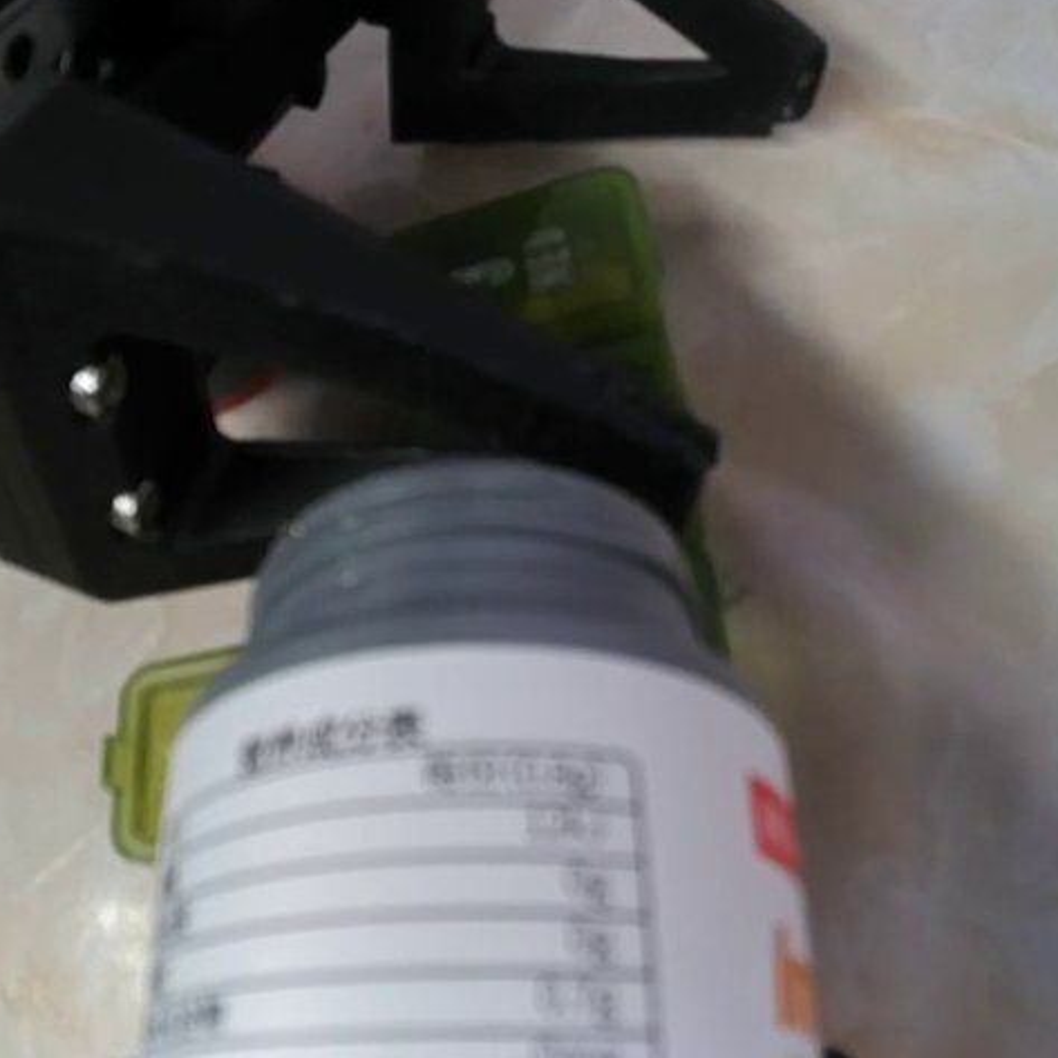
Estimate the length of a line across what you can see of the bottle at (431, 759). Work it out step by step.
Actual size ≈ 4.5 cm
Edge pixels: (175, 759), (783, 759)
Size in pixels = 783 - 175 = 608 px
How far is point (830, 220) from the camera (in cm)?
17.1
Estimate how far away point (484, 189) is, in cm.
20.1
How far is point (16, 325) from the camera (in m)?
0.10
